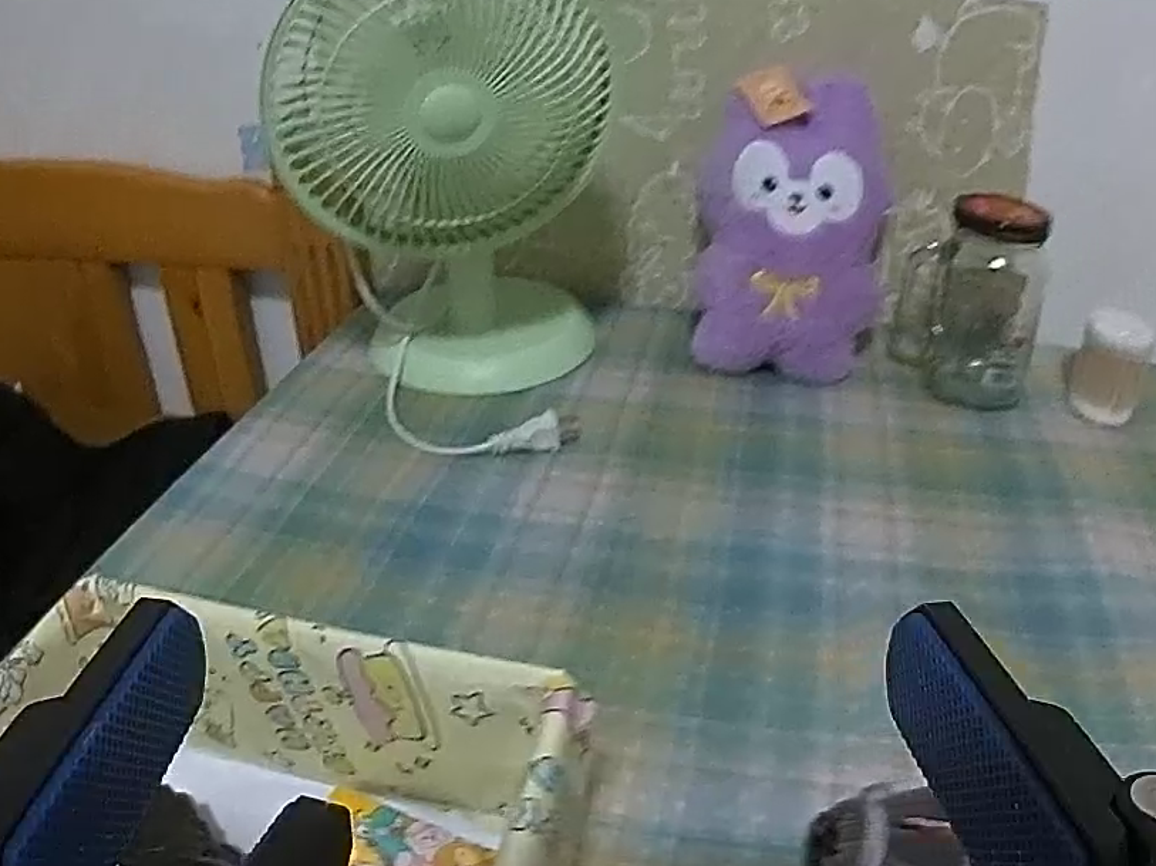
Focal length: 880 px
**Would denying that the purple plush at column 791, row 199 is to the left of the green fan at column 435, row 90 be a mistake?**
no

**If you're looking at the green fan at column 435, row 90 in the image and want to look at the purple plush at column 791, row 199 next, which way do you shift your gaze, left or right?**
right

